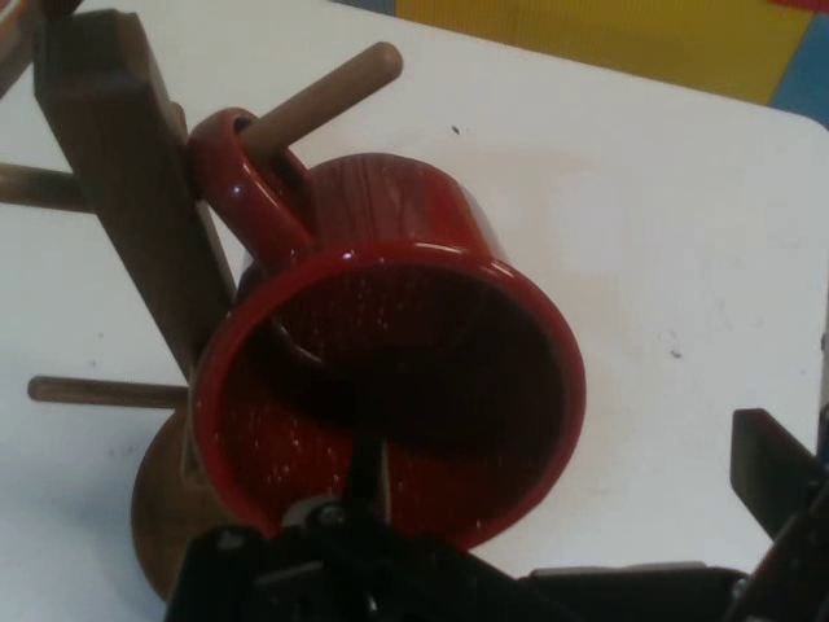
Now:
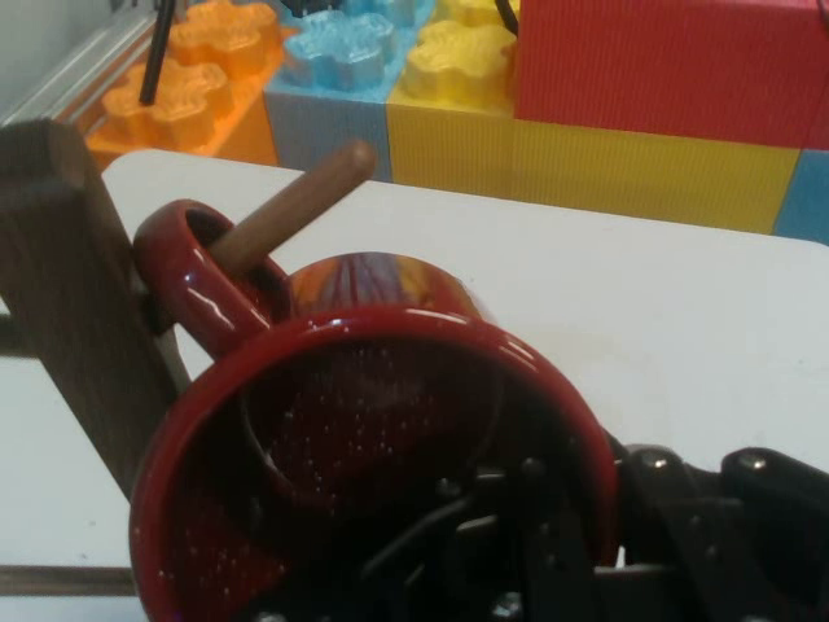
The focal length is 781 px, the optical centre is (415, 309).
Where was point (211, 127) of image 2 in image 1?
out of view
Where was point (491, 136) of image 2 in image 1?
out of view
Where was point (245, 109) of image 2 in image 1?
out of view
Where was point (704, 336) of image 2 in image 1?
[684, 205]
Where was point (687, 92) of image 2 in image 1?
out of view
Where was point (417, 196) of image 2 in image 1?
[422, 36]
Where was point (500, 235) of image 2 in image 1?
[502, 86]
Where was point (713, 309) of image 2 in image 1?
[697, 179]
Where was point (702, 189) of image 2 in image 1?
[710, 47]
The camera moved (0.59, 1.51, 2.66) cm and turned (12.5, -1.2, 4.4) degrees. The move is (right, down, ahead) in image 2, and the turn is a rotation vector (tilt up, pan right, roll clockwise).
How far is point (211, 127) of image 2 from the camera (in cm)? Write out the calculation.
In image 1: out of view, so can't triangulate
Estimated depth: about 89.4 cm
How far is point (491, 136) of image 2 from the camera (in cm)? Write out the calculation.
In image 1: out of view, so can't triangulate
Estimated depth: about 92.0 cm
